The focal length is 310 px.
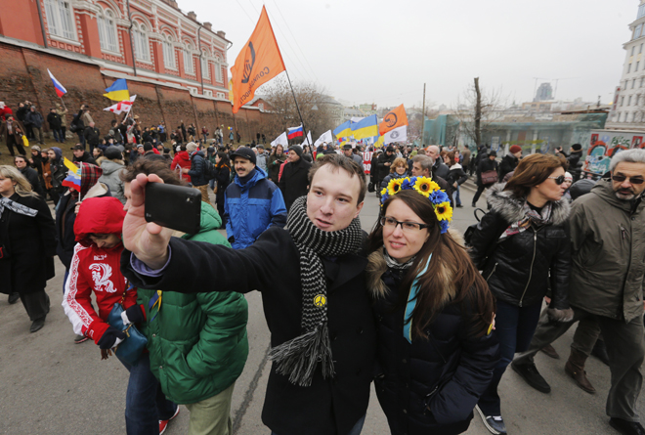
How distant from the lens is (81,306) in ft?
6.49

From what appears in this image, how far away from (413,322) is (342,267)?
1.52ft

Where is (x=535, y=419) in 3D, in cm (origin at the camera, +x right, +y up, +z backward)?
(177, -168, -255)

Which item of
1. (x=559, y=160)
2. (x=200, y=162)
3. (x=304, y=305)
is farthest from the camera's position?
(x=200, y=162)

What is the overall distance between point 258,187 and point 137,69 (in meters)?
33.1

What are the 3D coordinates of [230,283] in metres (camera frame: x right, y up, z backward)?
(-0.33, -0.24, -1.09)

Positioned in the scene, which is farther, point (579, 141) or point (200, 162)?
point (579, 141)

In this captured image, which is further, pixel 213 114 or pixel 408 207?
pixel 213 114

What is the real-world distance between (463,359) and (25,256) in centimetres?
472

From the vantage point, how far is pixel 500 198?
240 cm

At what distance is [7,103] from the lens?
1460 centimetres

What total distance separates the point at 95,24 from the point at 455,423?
3367 cm

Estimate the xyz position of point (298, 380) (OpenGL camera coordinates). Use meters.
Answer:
(-0.11, -0.72, -1.36)

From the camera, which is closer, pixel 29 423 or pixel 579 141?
pixel 29 423

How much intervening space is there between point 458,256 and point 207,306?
4.37 ft

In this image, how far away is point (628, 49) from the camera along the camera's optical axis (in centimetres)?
6181

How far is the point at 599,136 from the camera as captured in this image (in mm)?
12492

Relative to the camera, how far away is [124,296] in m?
2.10

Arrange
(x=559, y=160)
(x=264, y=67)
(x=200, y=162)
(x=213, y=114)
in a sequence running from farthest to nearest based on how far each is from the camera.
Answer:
(x=213, y=114)
(x=200, y=162)
(x=264, y=67)
(x=559, y=160)

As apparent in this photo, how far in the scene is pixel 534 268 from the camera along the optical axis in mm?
2314

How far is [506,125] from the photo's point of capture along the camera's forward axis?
1817 cm

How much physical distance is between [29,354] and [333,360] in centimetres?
384

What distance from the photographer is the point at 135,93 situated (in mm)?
22328
